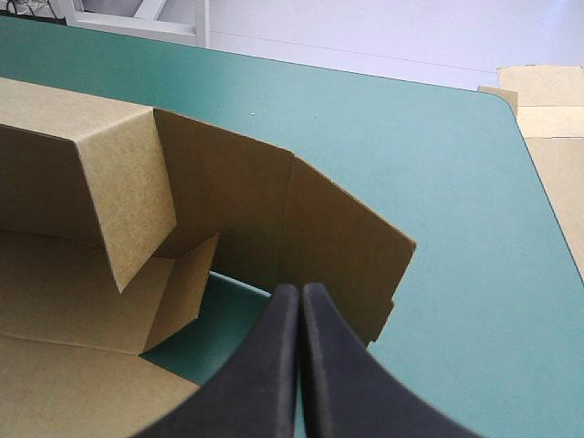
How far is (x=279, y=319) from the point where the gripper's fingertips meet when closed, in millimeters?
26

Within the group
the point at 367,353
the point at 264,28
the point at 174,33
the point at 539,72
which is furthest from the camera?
the point at 264,28

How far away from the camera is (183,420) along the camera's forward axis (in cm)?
6.3

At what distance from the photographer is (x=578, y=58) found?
9.577 ft

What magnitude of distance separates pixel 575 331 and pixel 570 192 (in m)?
0.417

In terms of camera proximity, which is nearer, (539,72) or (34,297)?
(34,297)

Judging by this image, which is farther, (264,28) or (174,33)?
(264,28)

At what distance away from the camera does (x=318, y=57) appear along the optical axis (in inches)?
100.89

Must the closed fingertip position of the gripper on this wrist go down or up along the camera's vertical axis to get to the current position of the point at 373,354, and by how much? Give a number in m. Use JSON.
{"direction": "down", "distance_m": 0.108}

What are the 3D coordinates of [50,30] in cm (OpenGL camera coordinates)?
(-38.0, 26.4, -71.9)

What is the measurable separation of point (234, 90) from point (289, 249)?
369 mm

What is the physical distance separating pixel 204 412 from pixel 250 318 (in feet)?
1.169

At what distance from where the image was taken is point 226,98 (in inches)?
25.59

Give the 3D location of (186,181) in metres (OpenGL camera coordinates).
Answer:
(-0.082, 0.013, -0.353)

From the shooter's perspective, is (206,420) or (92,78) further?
(92,78)

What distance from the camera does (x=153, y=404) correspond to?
347 millimetres

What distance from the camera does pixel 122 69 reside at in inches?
26.17

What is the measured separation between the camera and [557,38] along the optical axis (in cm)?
308.7

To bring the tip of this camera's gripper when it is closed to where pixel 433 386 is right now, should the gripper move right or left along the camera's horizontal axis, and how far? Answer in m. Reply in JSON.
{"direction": "right", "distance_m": 0.121}

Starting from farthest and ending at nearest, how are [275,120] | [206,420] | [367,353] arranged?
1. [275,120]
2. [367,353]
3. [206,420]

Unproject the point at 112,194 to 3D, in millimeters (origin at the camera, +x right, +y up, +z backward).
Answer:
(-115, 2, -293)

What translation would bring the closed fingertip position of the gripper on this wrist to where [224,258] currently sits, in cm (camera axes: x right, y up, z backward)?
(-6.3, -2.3, -28.8)

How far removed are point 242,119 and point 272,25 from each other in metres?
2.350

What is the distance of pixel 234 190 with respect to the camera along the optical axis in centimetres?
34.9

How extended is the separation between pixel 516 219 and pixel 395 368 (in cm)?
26.6

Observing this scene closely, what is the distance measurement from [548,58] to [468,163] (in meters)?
2.770

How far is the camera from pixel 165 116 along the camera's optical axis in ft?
1.030
